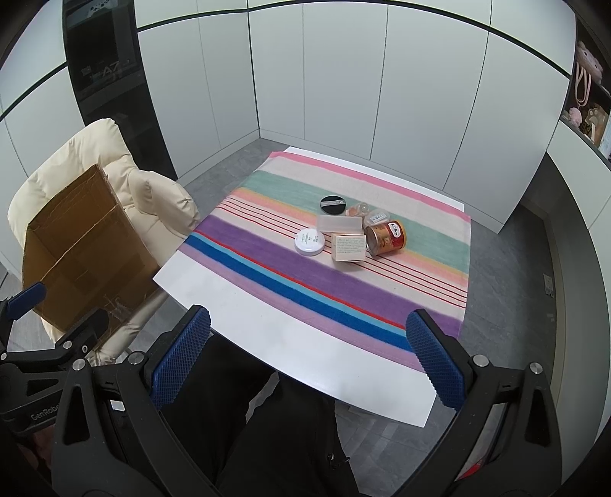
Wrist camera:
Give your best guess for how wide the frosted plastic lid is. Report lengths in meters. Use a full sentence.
Width-wise, the frosted plastic lid comes in at 0.055 m.
